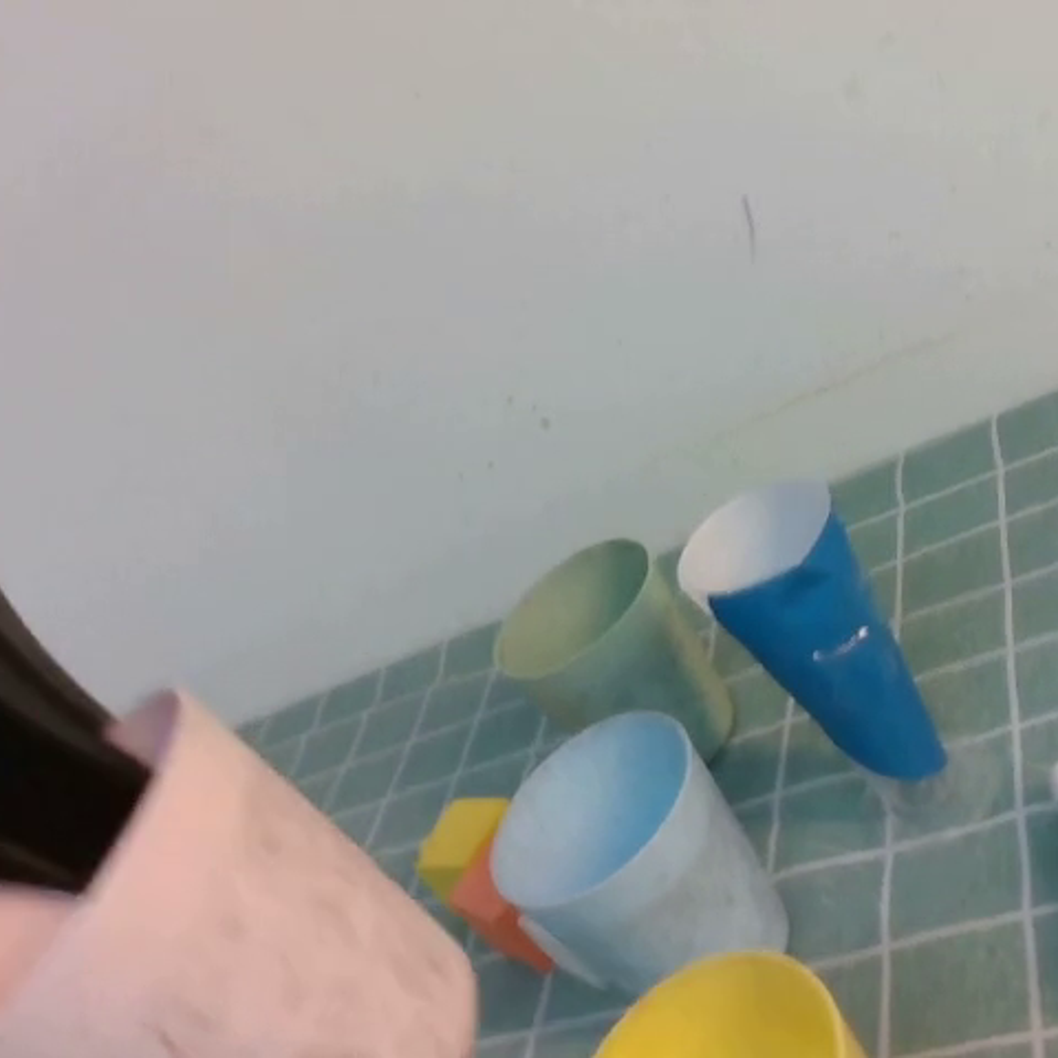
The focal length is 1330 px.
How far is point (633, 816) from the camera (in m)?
0.47
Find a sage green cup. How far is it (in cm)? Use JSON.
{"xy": [609, 640], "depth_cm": 51.5}
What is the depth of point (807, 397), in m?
0.67
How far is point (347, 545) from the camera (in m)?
0.79
